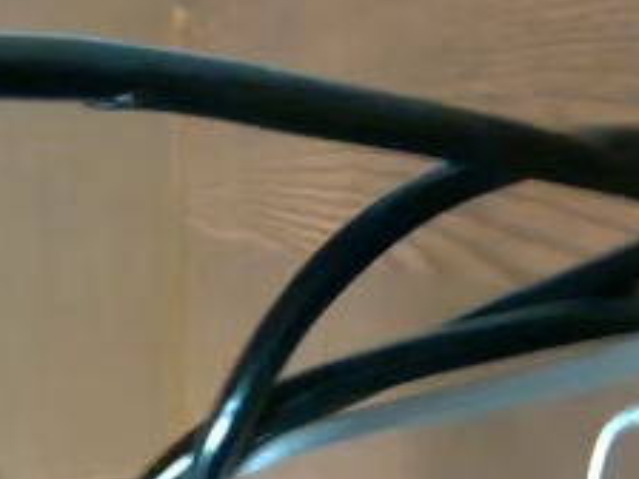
1. Point [360, 78] and point [232, 21]: which one is nearer to the camera?
Point [360, 78].
2. how far between point [363, 47] and point [517, 58]
(in cm) Round it. Say it as you would aloud.
Sixteen centimetres.
3. If I'm looking through this camera, how far away is point [4, 369]? (in cm) Round it. Say it as you would aloud.
Ninety centimetres.
4. Point [232, 309] vs point [363, 47]: how much deeper into the scene is the first? (in cm) Round it. Say it as you would aloud.
Twenty-three centimetres.
5. Along the optical axis, what's the offset from point [517, 58] to point [326, 149]? (in cm) Round it. Say it as you would aloud.
Twenty centimetres.
6. How far apart, point to point, are point [232, 309] and point [360, 78]? (in cm) Round it. Say it as you would aloud.
Twenty-nine centimetres.
7. How much distance lies between point [326, 149] and point [4, 369], point to point? (in cm) Round it. Say it as you would aloud.
Forty-six centimetres.
